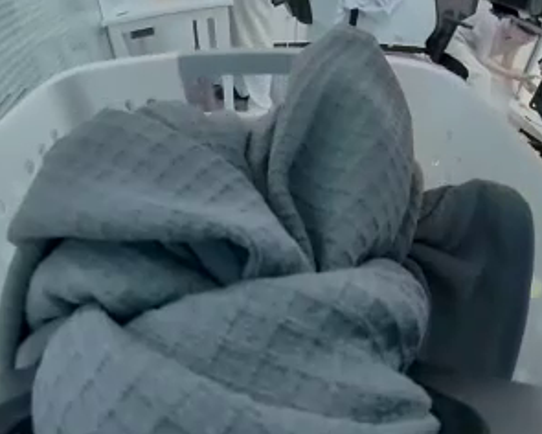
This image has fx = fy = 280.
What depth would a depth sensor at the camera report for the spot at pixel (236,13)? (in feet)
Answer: 4.2 ft.
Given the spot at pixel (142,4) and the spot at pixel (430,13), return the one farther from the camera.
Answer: The spot at pixel (430,13).
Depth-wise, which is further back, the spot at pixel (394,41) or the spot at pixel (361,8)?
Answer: The spot at pixel (394,41).
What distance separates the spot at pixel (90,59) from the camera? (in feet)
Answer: 2.7 ft.
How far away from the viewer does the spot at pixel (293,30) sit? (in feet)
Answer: 8.0 ft.
